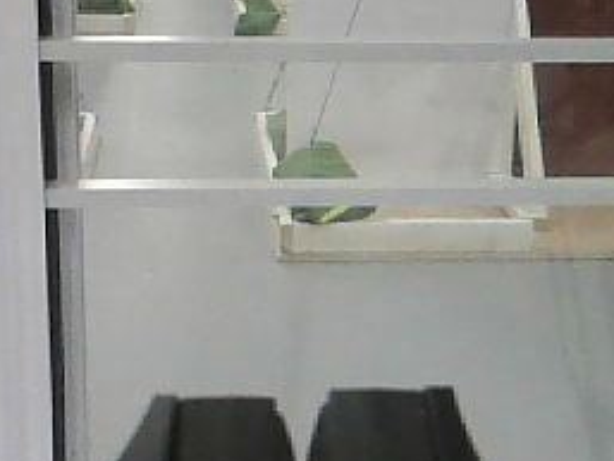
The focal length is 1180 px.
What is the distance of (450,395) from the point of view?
11.4 cm

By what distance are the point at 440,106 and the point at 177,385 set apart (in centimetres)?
20.2

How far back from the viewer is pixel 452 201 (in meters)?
0.528

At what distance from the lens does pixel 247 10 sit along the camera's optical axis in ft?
1.627

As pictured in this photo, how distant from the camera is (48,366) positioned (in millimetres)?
523

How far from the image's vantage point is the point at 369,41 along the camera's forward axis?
1.625 feet

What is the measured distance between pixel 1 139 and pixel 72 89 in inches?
1.43

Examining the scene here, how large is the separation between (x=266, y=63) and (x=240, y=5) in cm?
2.7

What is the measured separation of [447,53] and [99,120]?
153mm

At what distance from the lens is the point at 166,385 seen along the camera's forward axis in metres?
0.600

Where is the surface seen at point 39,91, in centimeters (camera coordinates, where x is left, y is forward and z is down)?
(11.3, 49.3, -5.8)

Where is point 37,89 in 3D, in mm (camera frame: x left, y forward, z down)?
(111, 480, -58)

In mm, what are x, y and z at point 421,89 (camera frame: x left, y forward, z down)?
(-50, 511, -62)

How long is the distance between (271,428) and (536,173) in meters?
0.431

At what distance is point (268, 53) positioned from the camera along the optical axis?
0.499 m

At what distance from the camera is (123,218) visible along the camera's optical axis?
1.758ft

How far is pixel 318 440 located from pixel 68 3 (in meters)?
0.407

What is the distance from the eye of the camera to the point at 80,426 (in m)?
0.564
